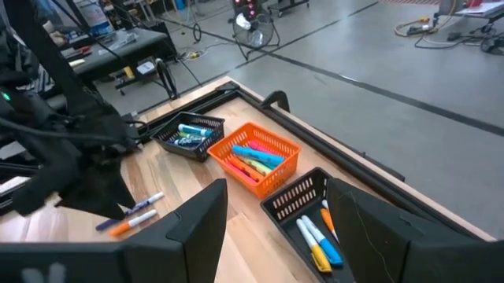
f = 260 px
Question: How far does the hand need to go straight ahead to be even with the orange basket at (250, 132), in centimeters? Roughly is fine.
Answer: 42 centimeters or so.

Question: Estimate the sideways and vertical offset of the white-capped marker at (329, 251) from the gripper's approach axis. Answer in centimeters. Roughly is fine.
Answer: Shift 9 centimeters to the right and 20 centimeters down.

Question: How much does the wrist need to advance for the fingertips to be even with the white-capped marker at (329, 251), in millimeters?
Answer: Looks like 169 millimeters.

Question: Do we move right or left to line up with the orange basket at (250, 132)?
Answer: Left, as far as I can tell.

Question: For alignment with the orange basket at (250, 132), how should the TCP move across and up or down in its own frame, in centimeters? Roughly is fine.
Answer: To center the orange basket at (250, 132) on the tool axis, the gripper moves 2 centimeters to the left and 12 centimeters down.

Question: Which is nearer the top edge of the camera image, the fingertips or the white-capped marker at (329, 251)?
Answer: The fingertips are closer to the top edge than the white-capped marker at (329, 251).

